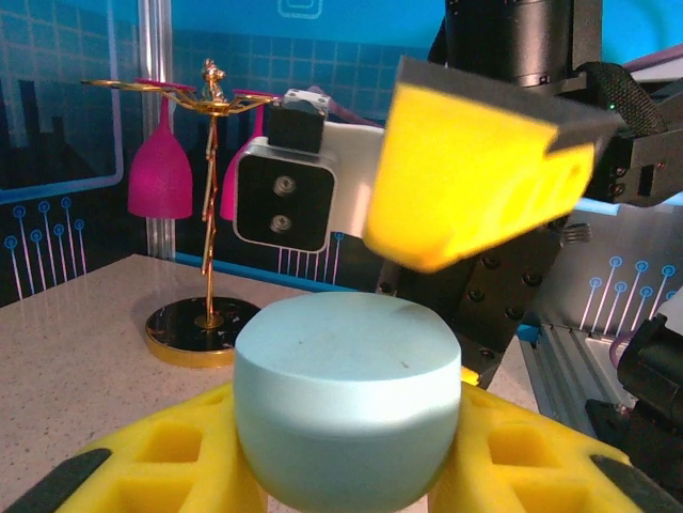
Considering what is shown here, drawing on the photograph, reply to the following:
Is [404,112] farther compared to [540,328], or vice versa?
[540,328]

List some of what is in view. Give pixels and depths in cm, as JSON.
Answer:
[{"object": "case", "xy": [348, 395], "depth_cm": 5.6}]

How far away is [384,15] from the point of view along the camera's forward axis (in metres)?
0.631

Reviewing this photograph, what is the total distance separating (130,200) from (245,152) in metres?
0.443

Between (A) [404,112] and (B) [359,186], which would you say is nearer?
(A) [404,112]

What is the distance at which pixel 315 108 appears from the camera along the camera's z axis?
168 mm

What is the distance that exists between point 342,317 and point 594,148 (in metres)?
0.070

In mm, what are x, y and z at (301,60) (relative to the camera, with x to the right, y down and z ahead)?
(-66, -323, 683)

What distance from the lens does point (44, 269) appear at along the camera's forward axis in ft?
2.033

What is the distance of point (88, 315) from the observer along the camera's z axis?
0.567 meters

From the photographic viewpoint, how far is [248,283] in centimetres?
72.6

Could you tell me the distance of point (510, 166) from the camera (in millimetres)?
76

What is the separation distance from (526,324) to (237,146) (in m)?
0.597

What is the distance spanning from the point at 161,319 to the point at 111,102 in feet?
1.300

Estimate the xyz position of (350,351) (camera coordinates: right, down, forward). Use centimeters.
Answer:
(0.1, 1.5, 6.6)

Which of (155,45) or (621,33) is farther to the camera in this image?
(155,45)

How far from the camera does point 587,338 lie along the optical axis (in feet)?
2.149

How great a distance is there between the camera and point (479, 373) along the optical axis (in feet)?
0.505
